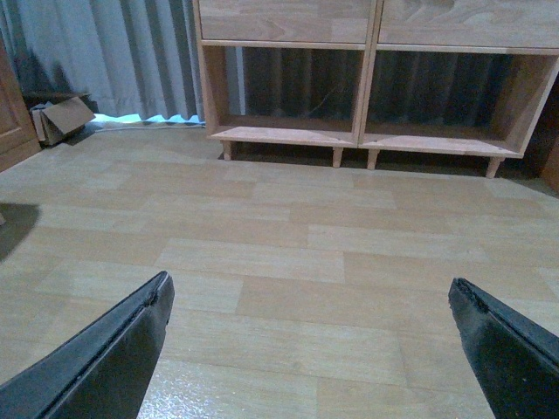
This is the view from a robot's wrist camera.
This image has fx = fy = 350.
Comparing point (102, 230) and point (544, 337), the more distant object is point (102, 230).
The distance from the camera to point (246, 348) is 68.6 cm.
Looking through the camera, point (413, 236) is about 101.1 cm away.
